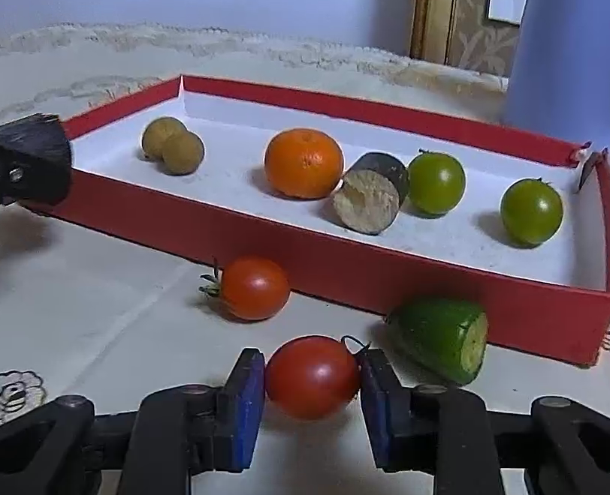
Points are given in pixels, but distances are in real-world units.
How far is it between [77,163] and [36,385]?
0.642 feet

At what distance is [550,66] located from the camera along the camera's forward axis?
1.361 feet

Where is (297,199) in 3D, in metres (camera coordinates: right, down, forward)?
(-0.005, -0.028, 0.319)

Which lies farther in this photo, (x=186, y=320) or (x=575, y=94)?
(x=575, y=94)

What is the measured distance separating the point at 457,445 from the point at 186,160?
0.280m

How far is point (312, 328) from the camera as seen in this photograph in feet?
0.724

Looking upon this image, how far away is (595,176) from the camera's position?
32.2cm

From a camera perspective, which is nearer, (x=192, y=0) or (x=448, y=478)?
(x=448, y=478)

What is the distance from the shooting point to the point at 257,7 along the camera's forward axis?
1051 mm

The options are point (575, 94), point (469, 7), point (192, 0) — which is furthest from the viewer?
point (192, 0)

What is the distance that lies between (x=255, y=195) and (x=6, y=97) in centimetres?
33.7

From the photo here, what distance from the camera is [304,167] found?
0.305m

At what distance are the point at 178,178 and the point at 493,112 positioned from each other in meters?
0.340

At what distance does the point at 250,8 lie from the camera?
1.054m

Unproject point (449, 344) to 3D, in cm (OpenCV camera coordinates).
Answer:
(4.9, 3.3, 18.4)

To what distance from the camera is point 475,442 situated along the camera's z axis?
0.252ft

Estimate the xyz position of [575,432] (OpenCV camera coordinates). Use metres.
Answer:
(0.041, 0.028, 0.075)

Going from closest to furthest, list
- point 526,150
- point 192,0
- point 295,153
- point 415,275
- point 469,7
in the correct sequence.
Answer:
point 415,275 → point 295,153 → point 526,150 → point 469,7 → point 192,0

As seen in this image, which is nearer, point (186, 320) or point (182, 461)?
point (182, 461)

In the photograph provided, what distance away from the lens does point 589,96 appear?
400mm

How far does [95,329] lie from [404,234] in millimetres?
162

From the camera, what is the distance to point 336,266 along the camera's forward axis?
0.223m

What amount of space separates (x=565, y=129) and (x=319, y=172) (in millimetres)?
242
